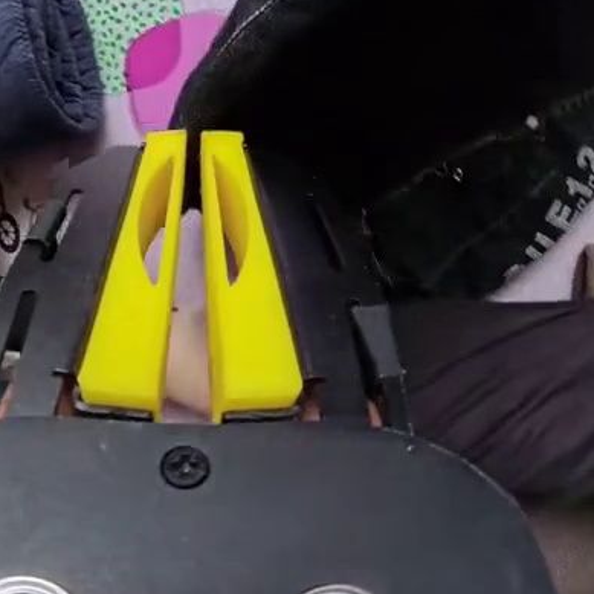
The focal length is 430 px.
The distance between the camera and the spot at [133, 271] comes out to 8.0cm.
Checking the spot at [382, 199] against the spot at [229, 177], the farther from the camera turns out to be the spot at [382, 199].
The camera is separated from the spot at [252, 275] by 8.5cm.
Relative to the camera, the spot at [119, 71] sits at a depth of 30.4cm.
